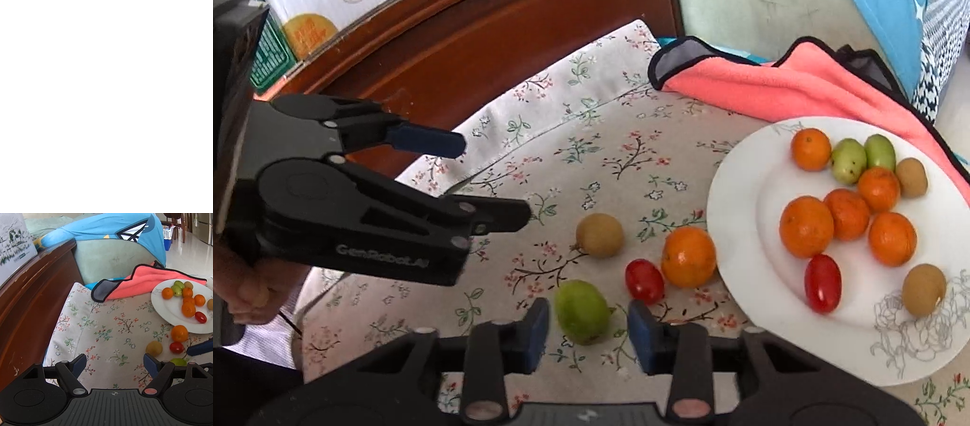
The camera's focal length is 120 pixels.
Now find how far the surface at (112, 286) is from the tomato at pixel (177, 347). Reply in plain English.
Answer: They're about 22.7 centimeters apart.
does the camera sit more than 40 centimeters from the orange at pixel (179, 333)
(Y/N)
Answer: N
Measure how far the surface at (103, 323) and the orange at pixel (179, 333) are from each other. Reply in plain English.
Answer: roughly 16.4 centimeters
